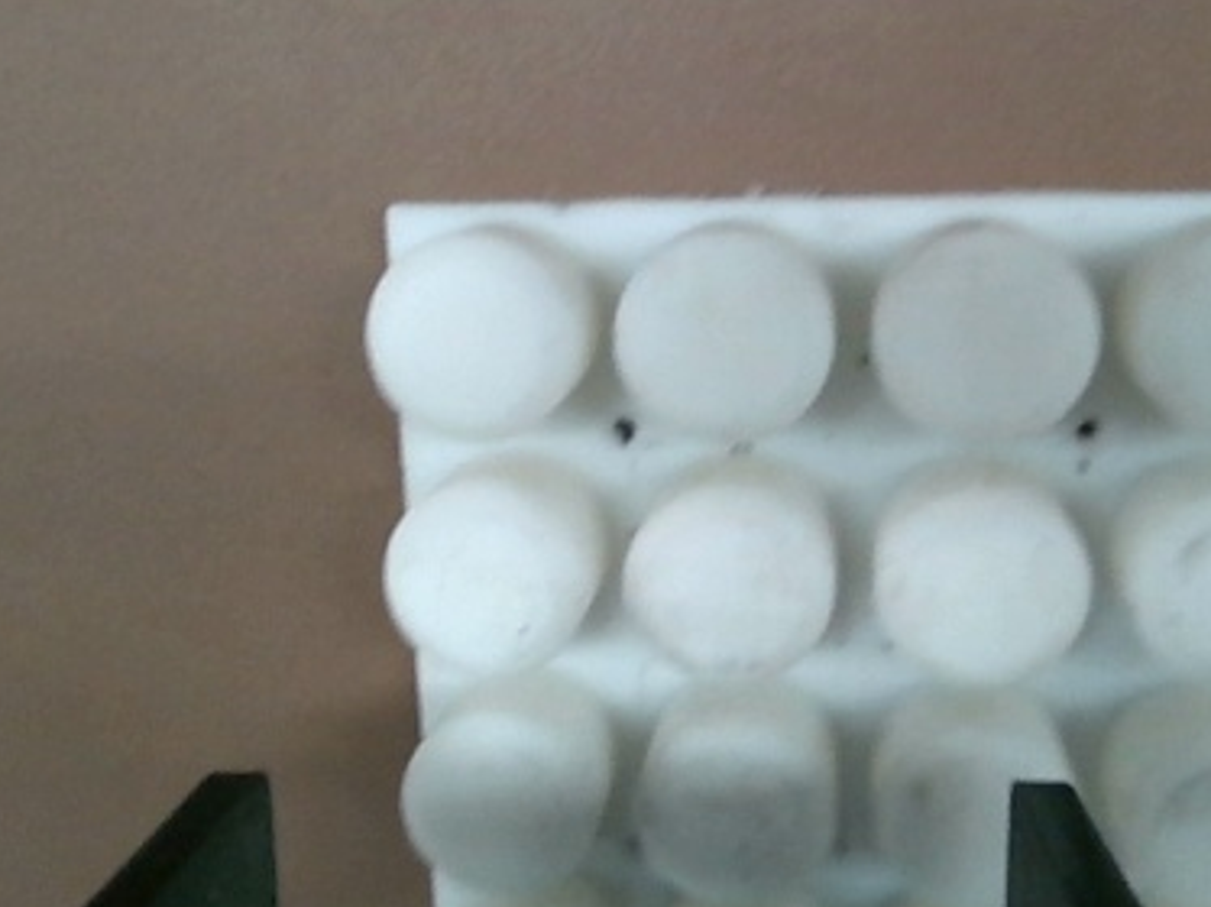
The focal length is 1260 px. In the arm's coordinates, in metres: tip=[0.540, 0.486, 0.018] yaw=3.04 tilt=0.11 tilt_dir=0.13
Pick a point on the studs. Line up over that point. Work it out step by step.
Studs: at (979, 578)
Spot straight below the gripper: (651, 807)
Error right in the picture ~ 0.042 m
Error up in the picture ~ 0.033 m
Picture right, in the arm's axes = (cos(yaw), sin(yaw)) = (cos(3.04), sin(3.04)) = (-0.995, 0.101)
Picture up, in the arm's axes = (-sin(yaw), cos(yaw)) = (-0.101, -0.995)
Move = error right * picture right + error up * picture up = 0.042 * (-0.995, 0.101) + 0.033 * (-0.101, -0.995) = (-0.045, -0.029) m
Goal = tip + move = (0.540, 0.486) + (-0.045, -0.029) = (0.495, 0.457) m
Distance to move = sqrt((-0.045)**2 + (-0.029)**2) = 0.054 m
Lined up to begin with (within 0.02 m)? 0.054 >= 0.02, so no
